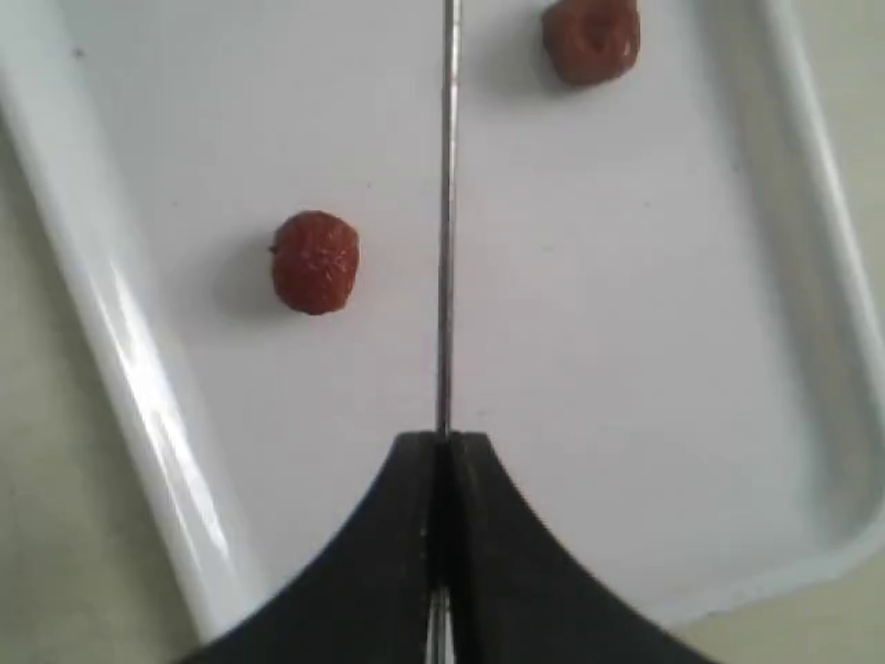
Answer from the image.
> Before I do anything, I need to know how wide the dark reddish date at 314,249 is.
0.8 inches.
